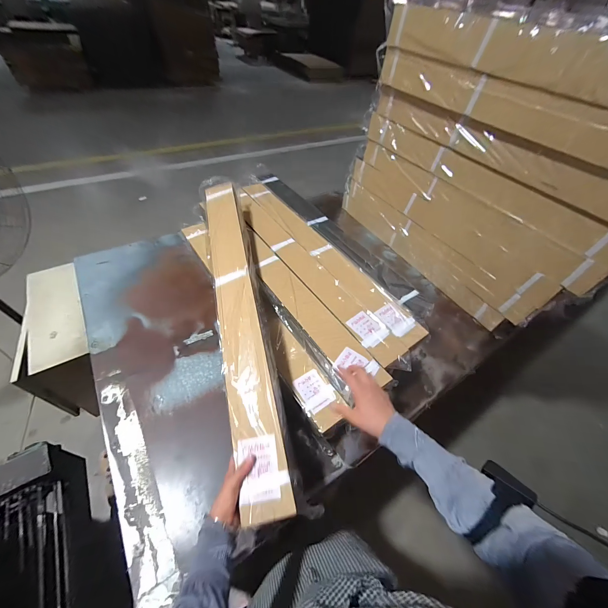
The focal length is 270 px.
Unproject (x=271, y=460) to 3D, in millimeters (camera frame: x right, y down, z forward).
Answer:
(-62, 301, 512)

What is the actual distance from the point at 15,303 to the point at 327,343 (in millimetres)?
1618

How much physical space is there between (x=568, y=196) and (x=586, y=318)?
1.374 m

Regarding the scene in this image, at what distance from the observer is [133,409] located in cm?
77.2

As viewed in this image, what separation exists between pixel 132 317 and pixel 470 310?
1.315 meters

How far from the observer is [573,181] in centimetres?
72.7

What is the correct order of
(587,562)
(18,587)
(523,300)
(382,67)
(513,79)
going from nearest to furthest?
(587,562), (18,587), (513,79), (523,300), (382,67)

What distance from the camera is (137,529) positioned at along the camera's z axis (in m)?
0.595

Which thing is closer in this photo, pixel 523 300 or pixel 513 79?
pixel 513 79

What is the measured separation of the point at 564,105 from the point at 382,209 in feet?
2.367

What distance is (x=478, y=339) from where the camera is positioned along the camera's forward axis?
107.5cm

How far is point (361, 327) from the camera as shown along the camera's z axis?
0.767 meters

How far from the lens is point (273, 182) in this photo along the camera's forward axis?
4.275 feet

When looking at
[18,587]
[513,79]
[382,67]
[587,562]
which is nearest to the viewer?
[587,562]

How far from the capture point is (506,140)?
801mm

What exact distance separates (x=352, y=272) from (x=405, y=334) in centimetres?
27.3

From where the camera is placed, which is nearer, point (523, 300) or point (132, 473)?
point (132, 473)

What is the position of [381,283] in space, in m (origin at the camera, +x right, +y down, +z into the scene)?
(0.256, -0.067, 0.880)

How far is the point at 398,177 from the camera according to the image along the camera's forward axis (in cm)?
117.7

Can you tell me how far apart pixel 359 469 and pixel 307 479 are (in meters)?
0.735

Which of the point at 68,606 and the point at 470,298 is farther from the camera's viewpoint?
the point at 470,298

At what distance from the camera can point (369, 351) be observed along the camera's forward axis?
2.334 ft

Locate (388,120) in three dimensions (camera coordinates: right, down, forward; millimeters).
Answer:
(350, -757, 1098)
